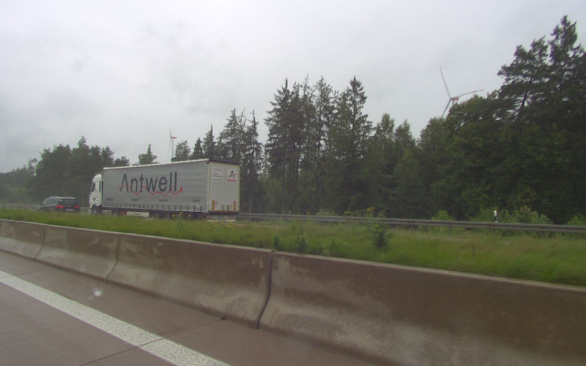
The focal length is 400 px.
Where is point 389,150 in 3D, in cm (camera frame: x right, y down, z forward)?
(1659, -545, 7057)

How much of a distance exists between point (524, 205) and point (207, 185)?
35.2 metres

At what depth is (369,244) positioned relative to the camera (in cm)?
436

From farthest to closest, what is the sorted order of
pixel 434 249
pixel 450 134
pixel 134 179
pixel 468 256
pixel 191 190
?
pixel 450 134 > pixel 134 179 > pixel 191 190 > pixel 434 249 > pixel 468 256

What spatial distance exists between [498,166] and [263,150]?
108ft

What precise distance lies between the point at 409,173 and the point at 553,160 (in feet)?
53.9

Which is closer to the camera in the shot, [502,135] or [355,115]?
[502,135]

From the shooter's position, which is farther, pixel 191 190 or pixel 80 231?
pixel 191 190

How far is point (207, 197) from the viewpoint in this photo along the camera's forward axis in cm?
2274

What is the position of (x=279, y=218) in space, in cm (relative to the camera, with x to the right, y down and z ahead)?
(-83, 208, 2373)

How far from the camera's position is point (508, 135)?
4523 cm

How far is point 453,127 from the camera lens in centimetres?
5442

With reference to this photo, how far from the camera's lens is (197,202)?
80.0 ft

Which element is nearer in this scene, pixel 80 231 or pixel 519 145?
pixel 80 231

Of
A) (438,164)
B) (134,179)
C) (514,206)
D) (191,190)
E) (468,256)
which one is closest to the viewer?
(468,256)

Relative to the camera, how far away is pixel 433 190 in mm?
61961

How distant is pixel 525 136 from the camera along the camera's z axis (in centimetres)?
4387

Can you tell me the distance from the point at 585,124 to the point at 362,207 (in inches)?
1027

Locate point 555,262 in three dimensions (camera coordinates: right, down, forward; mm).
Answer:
(1952, 579, 3088)

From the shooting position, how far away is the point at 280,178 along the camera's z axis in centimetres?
2395

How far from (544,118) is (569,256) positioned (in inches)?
1936

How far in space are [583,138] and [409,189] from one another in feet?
61.8

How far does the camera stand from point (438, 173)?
61504 mm
